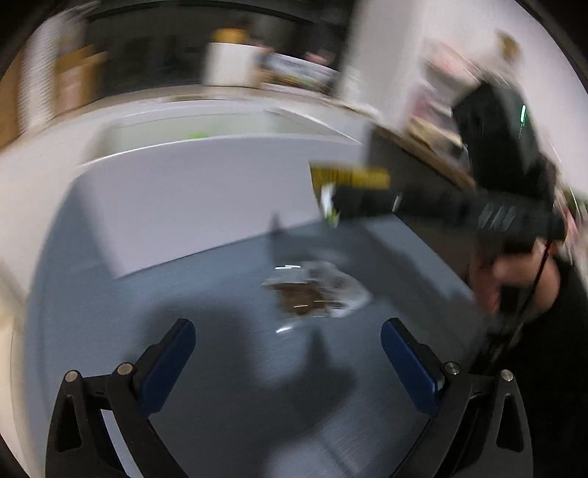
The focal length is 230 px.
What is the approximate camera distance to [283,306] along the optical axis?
0.20 metres

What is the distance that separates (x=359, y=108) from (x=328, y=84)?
0.767 feet

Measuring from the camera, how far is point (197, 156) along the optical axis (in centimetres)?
15.2

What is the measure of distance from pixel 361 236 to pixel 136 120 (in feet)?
1.23

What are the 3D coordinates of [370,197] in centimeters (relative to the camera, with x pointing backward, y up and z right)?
(-12.5, 3.4, 4.8)

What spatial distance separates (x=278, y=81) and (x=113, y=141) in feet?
2.20

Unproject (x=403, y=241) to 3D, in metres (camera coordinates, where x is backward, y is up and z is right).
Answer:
(-0.321, 0.020, 0.178)

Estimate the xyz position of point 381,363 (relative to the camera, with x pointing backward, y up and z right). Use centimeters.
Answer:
(-17.1, -9.6, 8.1)

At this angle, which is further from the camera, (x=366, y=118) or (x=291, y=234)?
(x=366, y=118)

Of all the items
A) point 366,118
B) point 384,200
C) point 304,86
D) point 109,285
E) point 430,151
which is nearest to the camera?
point 384,200

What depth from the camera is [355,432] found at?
4.88 inches

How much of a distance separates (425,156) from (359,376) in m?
0.60

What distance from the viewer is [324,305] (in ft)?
0.65

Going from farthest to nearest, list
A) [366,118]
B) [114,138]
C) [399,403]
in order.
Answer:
1. [366,118]
2. [114,138]
3. [399,403]

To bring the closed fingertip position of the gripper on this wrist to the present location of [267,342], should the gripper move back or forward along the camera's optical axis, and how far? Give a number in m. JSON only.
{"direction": "forward", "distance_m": 0.039}

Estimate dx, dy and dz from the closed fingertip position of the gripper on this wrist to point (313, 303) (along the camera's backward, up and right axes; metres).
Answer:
(-0.067, -0.009, 0.021)

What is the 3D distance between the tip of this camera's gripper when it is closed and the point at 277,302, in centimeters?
7.0

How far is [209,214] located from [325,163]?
0.14 metres

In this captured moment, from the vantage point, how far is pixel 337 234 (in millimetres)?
292

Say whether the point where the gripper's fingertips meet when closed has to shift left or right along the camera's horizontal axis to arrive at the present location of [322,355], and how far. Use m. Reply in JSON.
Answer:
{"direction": "right", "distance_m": 0.027}

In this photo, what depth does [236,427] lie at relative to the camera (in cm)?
11.6

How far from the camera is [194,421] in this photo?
0.11 meters

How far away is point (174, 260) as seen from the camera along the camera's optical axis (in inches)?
8.15

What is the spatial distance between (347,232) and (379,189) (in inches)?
7.25

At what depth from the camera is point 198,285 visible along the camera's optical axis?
0.19 meters

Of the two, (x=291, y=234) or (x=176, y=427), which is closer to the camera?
(x=176, y=427)

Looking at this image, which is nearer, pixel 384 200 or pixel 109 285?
pixel 384 200
